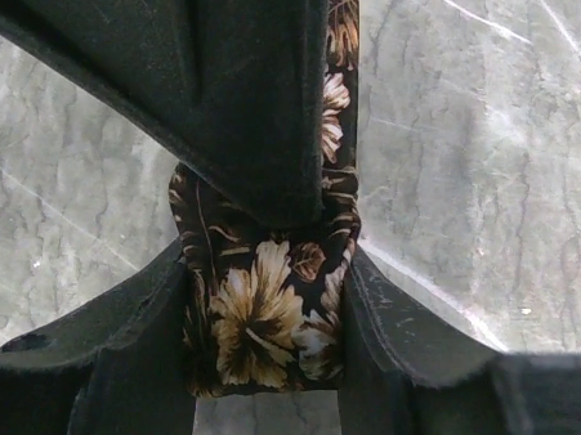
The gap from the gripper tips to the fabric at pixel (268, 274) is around 3.2 centimeters.
